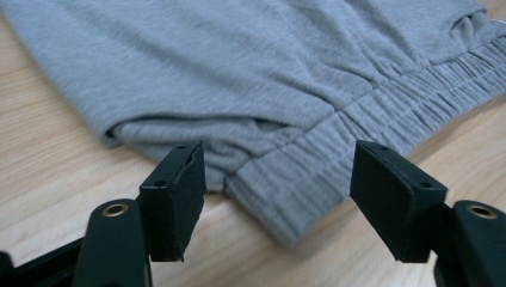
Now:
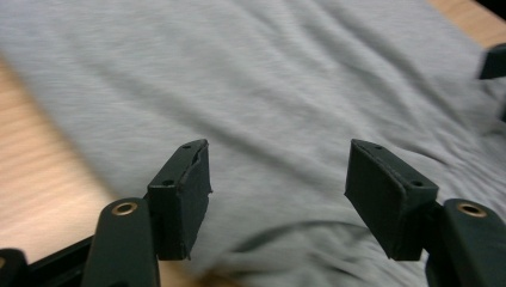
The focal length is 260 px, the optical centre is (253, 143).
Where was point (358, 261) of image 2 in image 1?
out of view
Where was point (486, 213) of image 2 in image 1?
on the gripper
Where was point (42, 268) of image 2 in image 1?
on the gripper
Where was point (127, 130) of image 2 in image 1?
hidden
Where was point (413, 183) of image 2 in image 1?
on the gripper
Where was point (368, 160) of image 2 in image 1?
on the gripper
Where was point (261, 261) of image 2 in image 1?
out of view
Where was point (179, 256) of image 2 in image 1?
on the gripper
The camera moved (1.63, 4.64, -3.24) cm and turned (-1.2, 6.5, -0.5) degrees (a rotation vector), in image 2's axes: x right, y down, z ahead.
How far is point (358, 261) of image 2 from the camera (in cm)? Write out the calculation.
Same point in image 1: out of view, so can't triangulate
Depth by eye ≈ 11.8 cm
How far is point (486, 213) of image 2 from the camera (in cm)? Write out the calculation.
Same point in image 1: it moves with the camera, so can't triangulate
Depth by eye ≈ 6.1 cm
